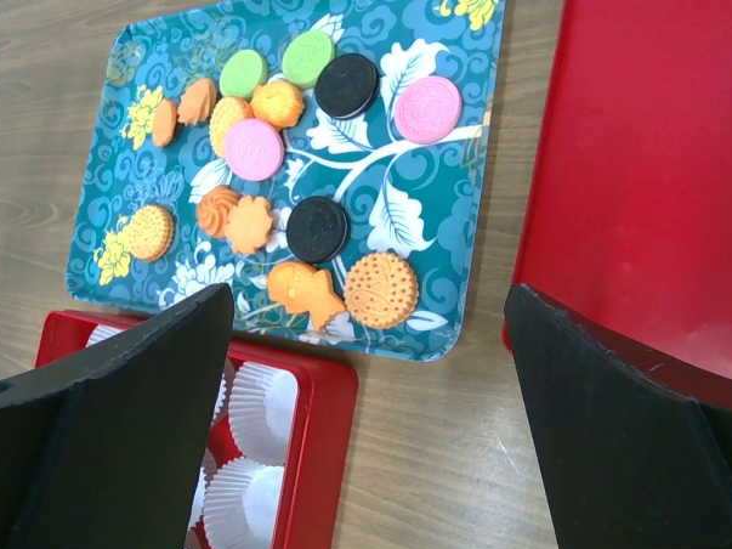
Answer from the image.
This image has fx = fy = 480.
**Question:** If a robot wrongly reported which side of the dotted cookie at (148, 236) the orange cookie at (380, 286) is on, what did it report, left or right?
Options: left | right
**Answer:** left

**Question:** If a plate must go to the left of both the orange cookie at (380, 286) and the dotted cookie at (148, 236) in the image, which one must it go beside, the dotted cookie at (148, 236) or the orange cookie at (380, 286)?
Options: the dotted cookie | the orange cookie
**Answer:** the dotted cookie

